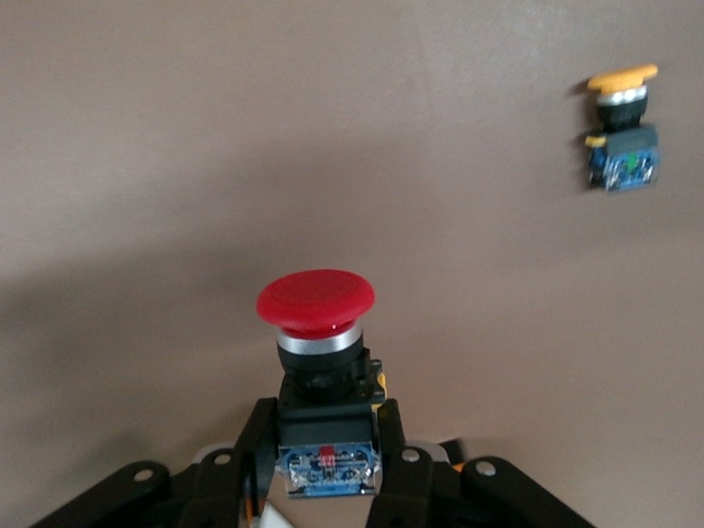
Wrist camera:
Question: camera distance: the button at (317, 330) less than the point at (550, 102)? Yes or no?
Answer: Yes

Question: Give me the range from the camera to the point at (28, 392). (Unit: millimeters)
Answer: About 408 mm

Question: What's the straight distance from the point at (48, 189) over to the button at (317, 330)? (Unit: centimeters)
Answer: About 32.5 cm

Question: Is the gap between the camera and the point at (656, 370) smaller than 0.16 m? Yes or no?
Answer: No

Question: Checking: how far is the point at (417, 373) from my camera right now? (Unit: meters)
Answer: About 0.381 m

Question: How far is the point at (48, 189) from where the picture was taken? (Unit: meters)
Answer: About 0.340 m

